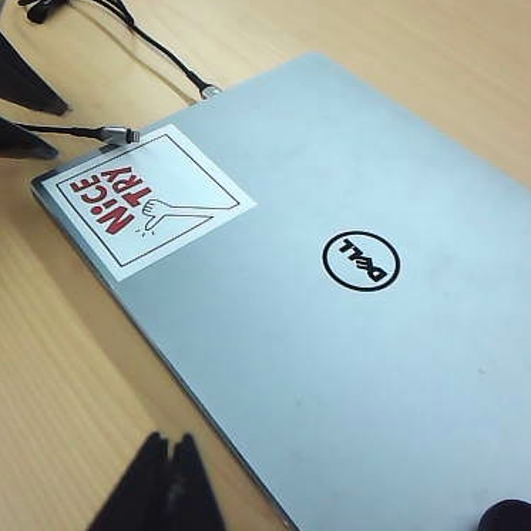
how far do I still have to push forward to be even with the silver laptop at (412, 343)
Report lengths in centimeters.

Still 16.6 centimeters.

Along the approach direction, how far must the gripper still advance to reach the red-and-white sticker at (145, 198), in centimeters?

Approx. 25.3 centimeters.

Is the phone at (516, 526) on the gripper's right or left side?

Right, as far as I can tell.

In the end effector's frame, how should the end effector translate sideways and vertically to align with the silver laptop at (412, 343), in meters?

Aligning the claw with the silver laptop at (412, 343) in the gripper's own frame takes 0.089 meters to the right and 0.131 meters down.

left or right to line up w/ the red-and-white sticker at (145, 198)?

Going by the photo, left.

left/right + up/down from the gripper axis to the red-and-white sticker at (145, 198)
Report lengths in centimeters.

The gripper should go 4.7 centimeters to the left and 10.4 centimeters down.

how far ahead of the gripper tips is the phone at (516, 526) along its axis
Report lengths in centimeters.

About 8.1 centimeters.

